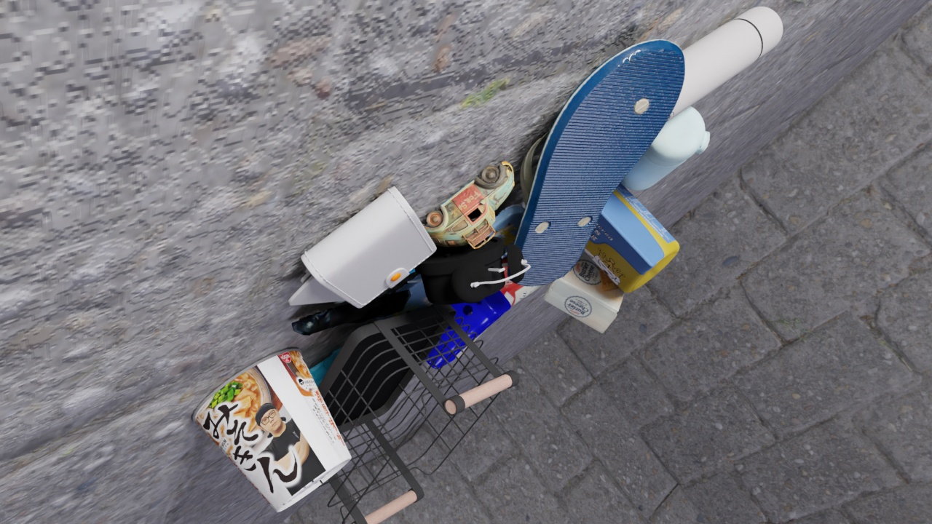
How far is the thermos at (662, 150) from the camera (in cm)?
80.4
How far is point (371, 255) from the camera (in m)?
0.514
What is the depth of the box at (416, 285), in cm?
76.0
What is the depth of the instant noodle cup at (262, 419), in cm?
66.8
